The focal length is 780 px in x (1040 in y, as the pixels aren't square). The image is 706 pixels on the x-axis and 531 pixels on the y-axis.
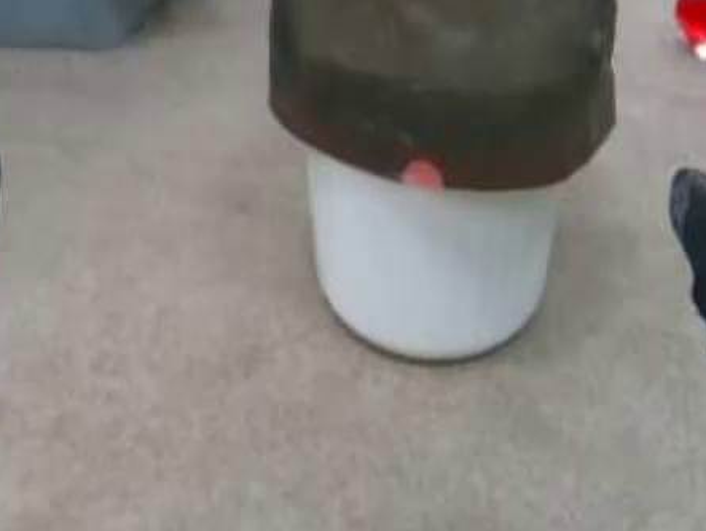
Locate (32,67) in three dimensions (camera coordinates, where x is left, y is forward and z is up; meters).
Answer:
(0.431, 0.998, 0.198)

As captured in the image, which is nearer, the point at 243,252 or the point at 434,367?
the point at 434,367

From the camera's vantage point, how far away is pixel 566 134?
52.5cm

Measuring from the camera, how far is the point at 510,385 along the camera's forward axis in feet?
1.977

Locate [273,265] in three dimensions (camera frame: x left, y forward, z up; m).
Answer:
(0.073, 0.704, -0.001)

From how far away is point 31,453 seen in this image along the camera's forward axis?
21.39 inches

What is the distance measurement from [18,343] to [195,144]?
0.291 metres

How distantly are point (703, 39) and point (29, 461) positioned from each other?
2.710ft

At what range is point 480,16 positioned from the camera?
1.577 feet

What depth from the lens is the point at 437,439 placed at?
0.566 m

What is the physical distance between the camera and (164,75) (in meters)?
0.970

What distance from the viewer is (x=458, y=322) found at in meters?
0.593

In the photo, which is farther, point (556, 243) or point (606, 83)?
point (556, 243)

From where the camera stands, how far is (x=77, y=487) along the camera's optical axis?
52.5cm

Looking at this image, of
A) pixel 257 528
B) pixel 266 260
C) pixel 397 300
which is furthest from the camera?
pixel 266 260

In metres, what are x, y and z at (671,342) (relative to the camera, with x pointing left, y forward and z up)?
(-0.239, 0.640, -0.043)

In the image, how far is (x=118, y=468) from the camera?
537 millimetres

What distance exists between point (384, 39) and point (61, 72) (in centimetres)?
63.0

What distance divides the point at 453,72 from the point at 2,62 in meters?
0.751

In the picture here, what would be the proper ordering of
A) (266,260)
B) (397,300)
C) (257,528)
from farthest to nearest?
(266,260) > (397,300) > (257,528)

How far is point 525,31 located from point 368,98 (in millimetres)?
106

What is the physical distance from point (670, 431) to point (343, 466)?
0.736 feet
